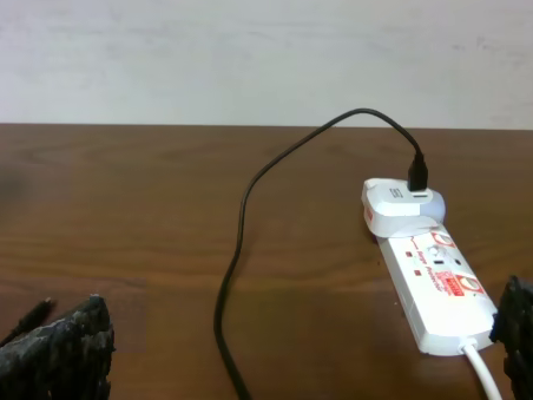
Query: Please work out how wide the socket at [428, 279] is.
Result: Approximately 6.2 cm
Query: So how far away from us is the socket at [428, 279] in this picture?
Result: Approximately 29.8 cm
